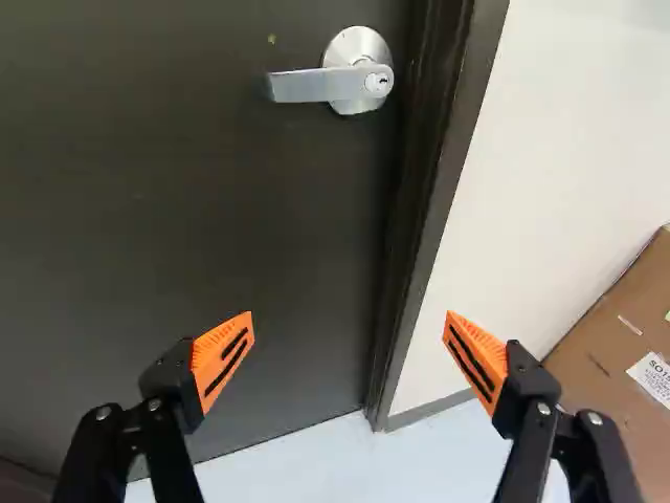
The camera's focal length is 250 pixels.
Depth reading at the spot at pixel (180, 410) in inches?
4.4
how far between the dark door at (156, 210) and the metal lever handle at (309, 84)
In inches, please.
9.6
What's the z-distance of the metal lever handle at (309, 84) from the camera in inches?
9.0
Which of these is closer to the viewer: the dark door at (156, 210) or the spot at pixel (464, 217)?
dark door at (156, 210)
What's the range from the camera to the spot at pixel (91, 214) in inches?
11.7
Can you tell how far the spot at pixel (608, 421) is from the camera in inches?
3.7
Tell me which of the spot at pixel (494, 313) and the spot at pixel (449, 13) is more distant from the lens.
spot at pixel (494, 313)
